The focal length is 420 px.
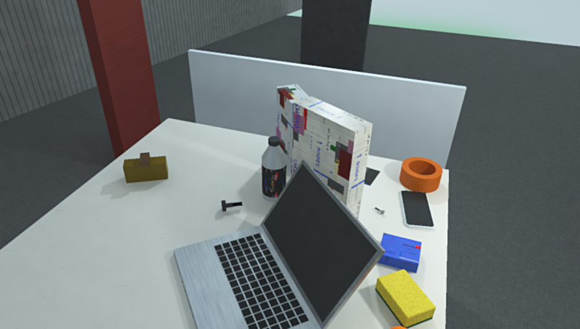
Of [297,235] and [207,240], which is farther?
[207,240]

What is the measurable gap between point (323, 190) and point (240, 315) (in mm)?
299

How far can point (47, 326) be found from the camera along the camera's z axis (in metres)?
0.79

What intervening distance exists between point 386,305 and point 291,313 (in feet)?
0.64

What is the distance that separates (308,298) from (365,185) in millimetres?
451

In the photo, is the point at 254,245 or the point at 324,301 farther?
the point at 254,245

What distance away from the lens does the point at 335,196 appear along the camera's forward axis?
0.86 metres

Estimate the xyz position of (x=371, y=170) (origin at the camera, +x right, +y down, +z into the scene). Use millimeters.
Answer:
(244, 17, 1255)

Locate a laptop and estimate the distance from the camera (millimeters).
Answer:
[281,263], 920 millimeters

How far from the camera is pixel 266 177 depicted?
108.2 centimetres

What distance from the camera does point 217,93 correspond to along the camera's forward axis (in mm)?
1628

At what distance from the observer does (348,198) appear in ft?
3.18

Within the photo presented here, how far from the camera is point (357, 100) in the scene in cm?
145.9

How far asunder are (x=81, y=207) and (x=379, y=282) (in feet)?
2.51

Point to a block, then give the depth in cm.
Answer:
(144, 159), 114.9 cm

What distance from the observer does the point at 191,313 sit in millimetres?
814

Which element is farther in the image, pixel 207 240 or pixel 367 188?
pixel 367 188

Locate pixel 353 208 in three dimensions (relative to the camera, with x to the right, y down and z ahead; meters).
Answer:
(0.152, 0.104, 1.006)

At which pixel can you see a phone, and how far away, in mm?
[416,210], 1091 mm

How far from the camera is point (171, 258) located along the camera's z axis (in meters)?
0.94
